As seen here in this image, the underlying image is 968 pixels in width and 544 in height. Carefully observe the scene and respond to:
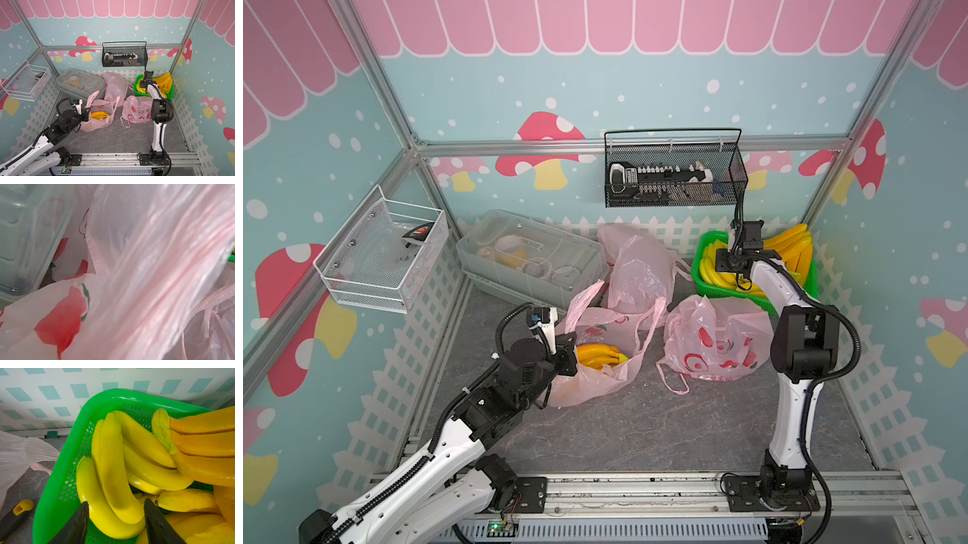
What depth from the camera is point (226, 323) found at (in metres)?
0.36

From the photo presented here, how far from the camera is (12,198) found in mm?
201

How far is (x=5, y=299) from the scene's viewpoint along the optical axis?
0.25 m

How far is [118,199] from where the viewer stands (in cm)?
32.3

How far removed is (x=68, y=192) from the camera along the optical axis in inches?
13.75

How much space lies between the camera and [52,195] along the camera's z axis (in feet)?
0.91

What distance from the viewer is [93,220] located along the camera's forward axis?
0.35m

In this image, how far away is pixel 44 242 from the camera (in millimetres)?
289

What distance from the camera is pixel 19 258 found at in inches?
9.24
